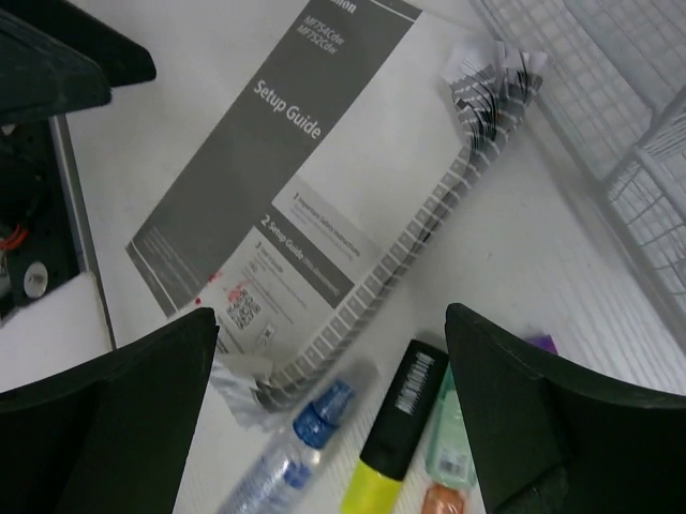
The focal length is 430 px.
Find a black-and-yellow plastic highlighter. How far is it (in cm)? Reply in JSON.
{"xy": [391, 429], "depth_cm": 22.9}
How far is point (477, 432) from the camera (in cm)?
11.4
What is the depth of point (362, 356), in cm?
25.5
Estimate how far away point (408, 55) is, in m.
0.257
